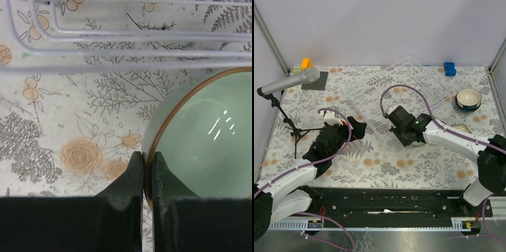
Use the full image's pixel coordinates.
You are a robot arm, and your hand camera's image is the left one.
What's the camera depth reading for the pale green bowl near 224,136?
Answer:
~16.9 centimetres
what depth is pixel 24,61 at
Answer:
~20.3 centimetres
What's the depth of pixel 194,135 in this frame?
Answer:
~16.4 centimetres
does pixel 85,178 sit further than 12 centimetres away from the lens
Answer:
yes
